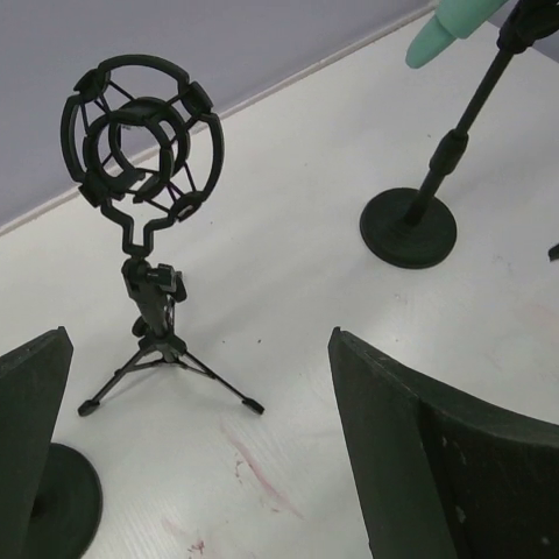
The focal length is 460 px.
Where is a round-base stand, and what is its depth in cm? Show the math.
Position in the image: (414, 247)
Opposite edges: (360, 228), (455, 228)
Span in the image = 455 - 360 = 95 px
Real span: about 11.1 cm
Depth = focal length * real span / span in the image = 460 * 11.1 / 95 = 53.7 cm
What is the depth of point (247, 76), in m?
0.647
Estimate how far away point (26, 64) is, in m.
0.452
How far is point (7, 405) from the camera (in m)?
0.106
